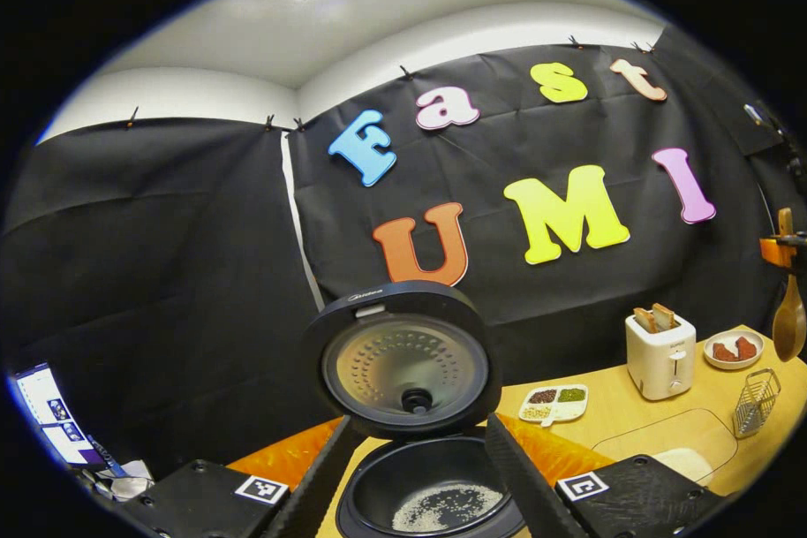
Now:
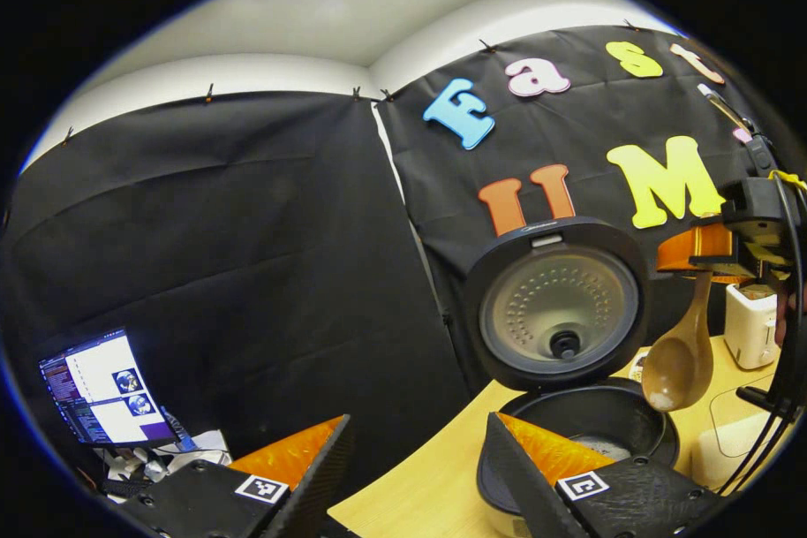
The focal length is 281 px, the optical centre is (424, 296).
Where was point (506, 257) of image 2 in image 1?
[335, 325]
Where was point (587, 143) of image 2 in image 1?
[486, 179]
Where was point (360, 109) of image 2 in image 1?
[269, 140]
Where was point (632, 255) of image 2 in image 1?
[467, 320]
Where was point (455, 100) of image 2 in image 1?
[361, 133]
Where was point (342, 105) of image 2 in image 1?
[251, 136]
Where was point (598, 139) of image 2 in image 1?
[497, 173]
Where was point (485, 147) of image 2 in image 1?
[384, 184]
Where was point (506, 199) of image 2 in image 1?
[399, 238]
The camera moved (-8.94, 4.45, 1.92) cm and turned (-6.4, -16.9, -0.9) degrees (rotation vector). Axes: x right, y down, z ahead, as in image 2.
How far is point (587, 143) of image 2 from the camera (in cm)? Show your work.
Match in image 1: (486, 179)
Lens distortion: too large to triangulate
Depth by eye ~ 65.0 cm
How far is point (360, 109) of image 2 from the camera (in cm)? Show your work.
Match in image 1: (269, 140)
Lens distortion: too large to triangulate
Depth by eye ~ 94.6 cm
